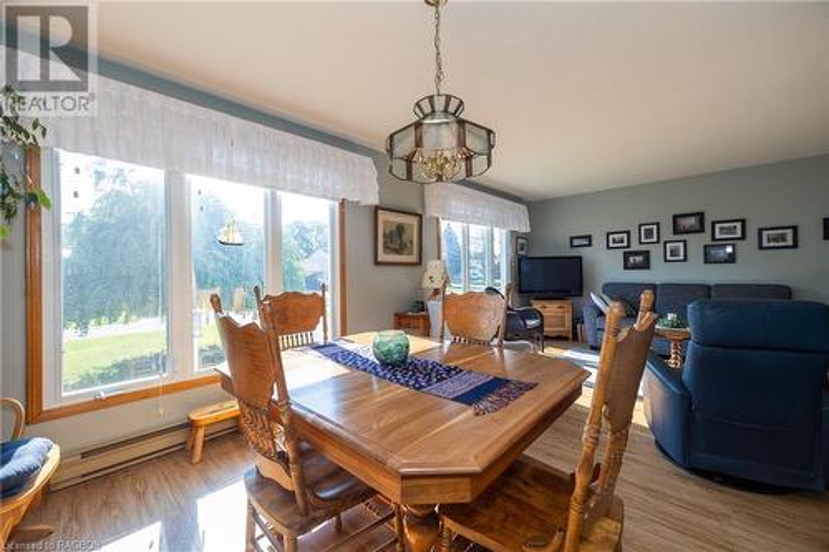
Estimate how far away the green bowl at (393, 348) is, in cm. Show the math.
Opposite edges: (371, 348), (410, 348)
Actual size: about 17.9 cm
Size in the image = 410 - 371 = 39 px
Focal length: about 350 px
Depth = focal length * actual size / size in the image = 350 * 17.9 / 39 = 160.6 cm
